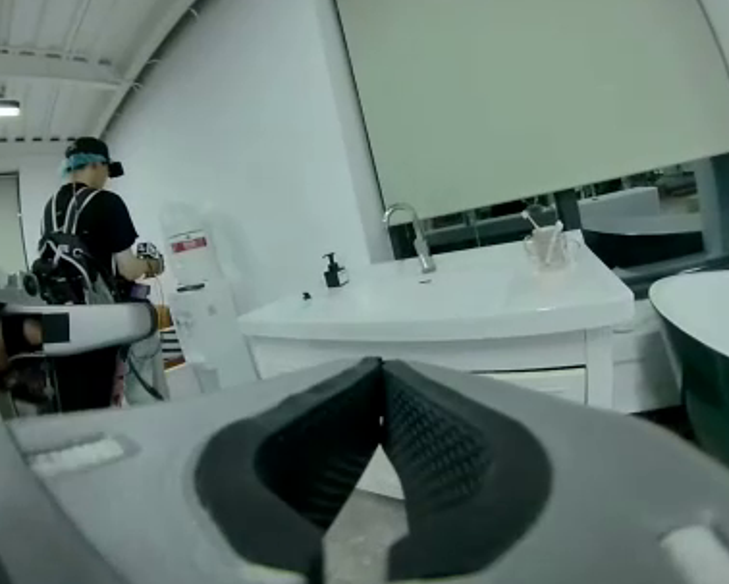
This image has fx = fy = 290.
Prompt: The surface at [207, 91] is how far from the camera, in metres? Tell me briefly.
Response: 1.422 metres or so.

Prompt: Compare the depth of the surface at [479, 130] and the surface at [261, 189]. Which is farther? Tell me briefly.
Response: The surface at [261, 189], I'd say.

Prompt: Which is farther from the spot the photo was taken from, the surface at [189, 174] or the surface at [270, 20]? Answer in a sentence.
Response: The surface at [189, 174], it's more distant.

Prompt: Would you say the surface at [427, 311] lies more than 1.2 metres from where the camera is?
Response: no

